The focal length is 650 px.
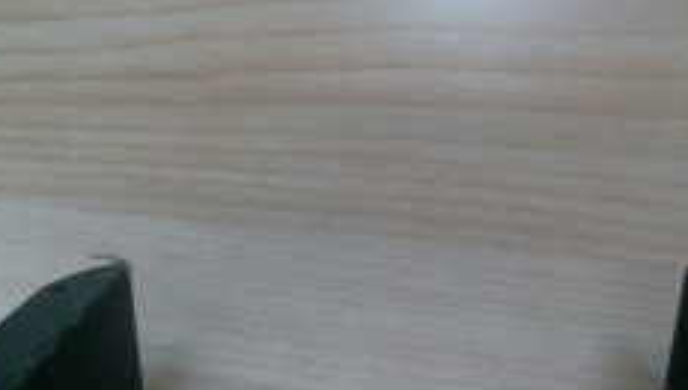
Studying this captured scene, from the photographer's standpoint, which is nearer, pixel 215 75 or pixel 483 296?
pixel 483 296

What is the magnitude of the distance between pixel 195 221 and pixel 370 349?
0.130 ft

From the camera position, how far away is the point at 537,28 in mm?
141

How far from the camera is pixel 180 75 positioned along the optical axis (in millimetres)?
136

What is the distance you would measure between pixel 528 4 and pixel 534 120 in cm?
3.2

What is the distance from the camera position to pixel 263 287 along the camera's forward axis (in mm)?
110

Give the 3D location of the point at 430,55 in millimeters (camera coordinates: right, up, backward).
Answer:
(18, 29, -138)

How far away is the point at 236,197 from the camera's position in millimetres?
120

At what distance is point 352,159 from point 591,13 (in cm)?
6.5

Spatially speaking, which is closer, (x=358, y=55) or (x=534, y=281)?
(x=534, y=281)

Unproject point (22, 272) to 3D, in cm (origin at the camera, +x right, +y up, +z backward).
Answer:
(-5.6, -1.4, -11.2)

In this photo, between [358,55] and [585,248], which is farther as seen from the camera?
[358,55]

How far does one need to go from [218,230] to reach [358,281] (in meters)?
0.03

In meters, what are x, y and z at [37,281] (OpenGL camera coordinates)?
(-0.052, -0.015, -0.110)

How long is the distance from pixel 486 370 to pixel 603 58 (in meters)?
0.07

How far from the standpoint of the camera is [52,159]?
12.5cm

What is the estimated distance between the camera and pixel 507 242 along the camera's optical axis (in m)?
0.11

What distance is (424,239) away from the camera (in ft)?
0.38

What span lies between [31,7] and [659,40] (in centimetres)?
13.6

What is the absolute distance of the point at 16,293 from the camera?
0.11m

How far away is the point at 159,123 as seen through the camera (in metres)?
0.13
